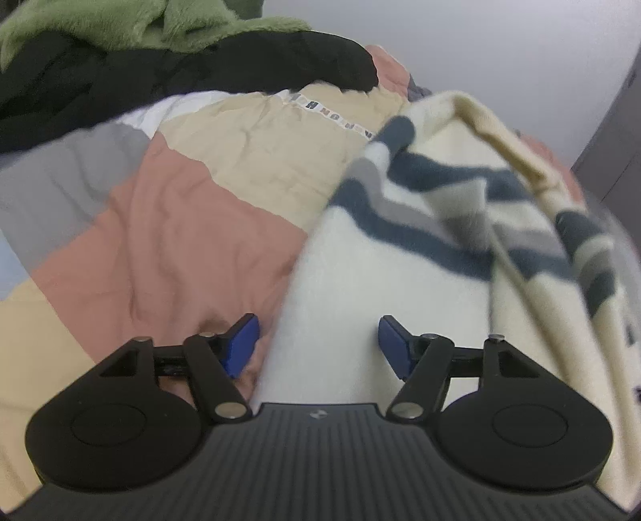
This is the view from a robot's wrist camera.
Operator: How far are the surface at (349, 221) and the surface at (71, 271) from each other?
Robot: The real-world distance between the surface at (349, 221) and the surface at (71, 271) is approximately 20.9 cm.
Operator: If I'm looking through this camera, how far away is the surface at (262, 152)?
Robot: The surface at (262, 152) has a depth from the camera of 29.6 cm.
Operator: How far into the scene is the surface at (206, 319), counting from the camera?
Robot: From the viewpoint of this photo, the surface at (206, 319) is 14.7 cm away.
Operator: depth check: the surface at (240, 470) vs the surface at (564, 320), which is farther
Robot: When the surface at (240, 470) and the surface at (564, 320) are compared by camera distance, the farther is the surface at (564, 320).
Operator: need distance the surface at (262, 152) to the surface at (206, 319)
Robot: The direct distance between the surface at (262, 152) and the surface at (206, 319) works out to 20.5 cm.
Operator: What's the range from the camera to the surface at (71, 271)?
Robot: Relative to the camera, the surface at (71, 271) sits at a depth of 15.7 cm.
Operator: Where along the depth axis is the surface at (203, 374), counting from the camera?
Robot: The estimated depth of the surface at (203, 374) from the camera is 7.4 cm.
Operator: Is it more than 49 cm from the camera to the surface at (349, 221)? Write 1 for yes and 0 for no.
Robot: 0
